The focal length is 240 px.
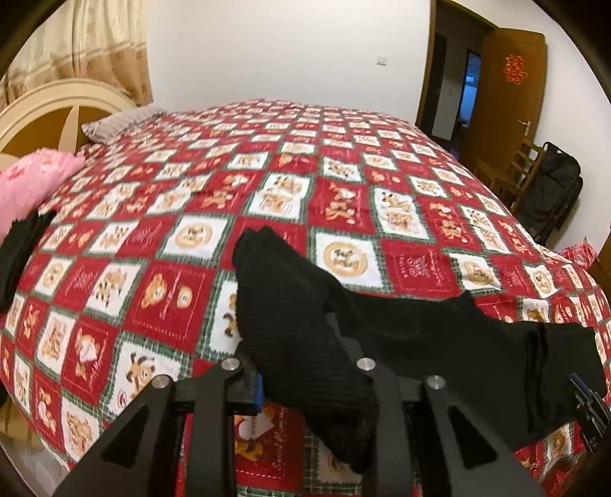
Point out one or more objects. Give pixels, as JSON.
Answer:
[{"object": "dark garment", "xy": [19, 249]}, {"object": "pink pillow", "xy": [26, 184]}, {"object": "pants", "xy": [298, 306]}]

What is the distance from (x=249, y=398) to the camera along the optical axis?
0.066 meters

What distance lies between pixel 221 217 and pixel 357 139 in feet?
1.716

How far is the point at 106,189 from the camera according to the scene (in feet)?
1.332

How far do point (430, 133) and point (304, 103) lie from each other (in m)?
2.773

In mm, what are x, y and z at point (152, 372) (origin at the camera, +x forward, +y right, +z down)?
(160, -130, 98)

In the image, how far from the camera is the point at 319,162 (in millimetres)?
454

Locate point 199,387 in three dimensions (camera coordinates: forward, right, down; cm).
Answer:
(6.5, -3.3, 4.2)

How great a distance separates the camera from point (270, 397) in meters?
0.077

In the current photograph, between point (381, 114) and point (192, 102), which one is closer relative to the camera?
point (381, 114)

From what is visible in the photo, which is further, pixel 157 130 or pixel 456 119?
pixel 456 119

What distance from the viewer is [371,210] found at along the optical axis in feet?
1.132

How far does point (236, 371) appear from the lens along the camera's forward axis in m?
0.076

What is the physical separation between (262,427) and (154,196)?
42.3 cm

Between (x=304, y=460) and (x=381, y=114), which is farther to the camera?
(x=381, y=114)

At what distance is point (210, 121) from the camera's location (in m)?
0.808

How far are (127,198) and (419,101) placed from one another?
8.157 ft

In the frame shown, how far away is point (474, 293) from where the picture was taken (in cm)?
23.3
